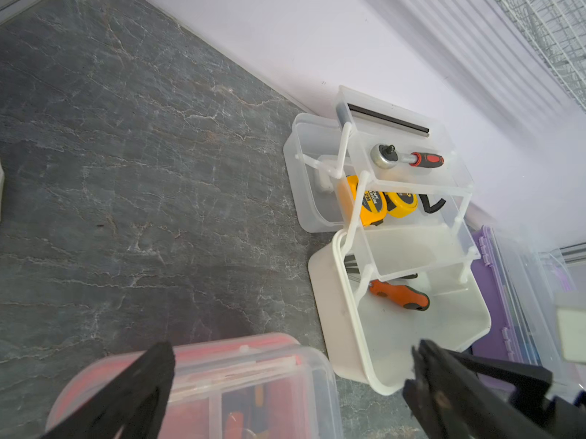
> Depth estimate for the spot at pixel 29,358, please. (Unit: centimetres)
17.7 centimetres
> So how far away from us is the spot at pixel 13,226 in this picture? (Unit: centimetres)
19.7 centimetres
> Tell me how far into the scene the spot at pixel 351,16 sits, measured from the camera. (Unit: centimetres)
36.2 centimetres
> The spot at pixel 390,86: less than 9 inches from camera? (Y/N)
N
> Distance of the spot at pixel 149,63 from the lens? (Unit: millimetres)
317 millimetres
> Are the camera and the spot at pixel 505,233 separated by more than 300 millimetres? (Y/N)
Y
